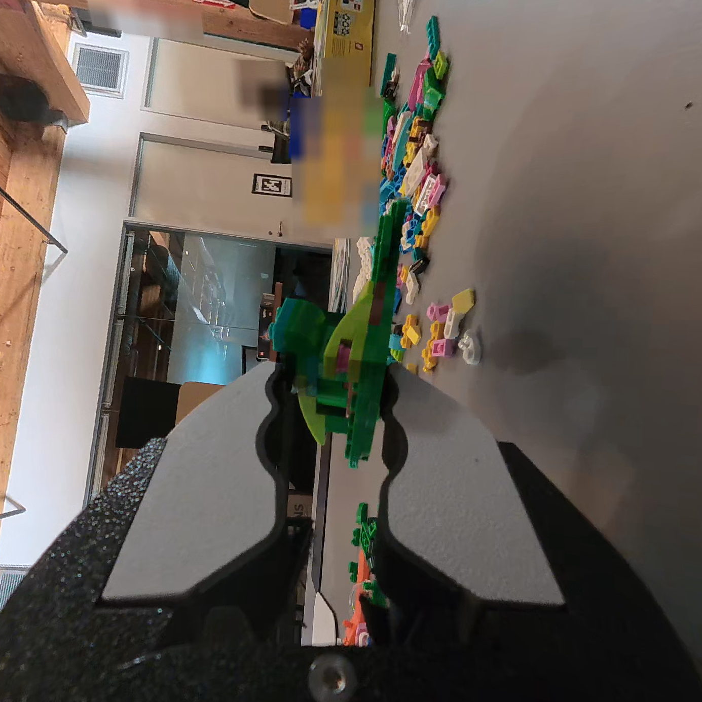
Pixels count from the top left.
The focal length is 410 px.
### What distance is the spot at (262, 25) from the camera at?
130.3 inches.

### Compute the depth difference, the spot at (631, 471) minus the spot at (225, 526).
0.9 inches.

### please estimate depth for the spot at (474, 60)
8.6 inches.

### need distance the spot at (696, 346) to the spot at (474, 60)
7.6 inches.

### Is the spot at (577, 408) nearer than 3 inches to the camera or not?
No.

### the spot at (481, 692) or the spot at (696, 346) nearer to camera
The spot at (481, 692).

### What's the 3D distance the spot at (481, 692) to the spot at (631, 471)?
2.7 inches.

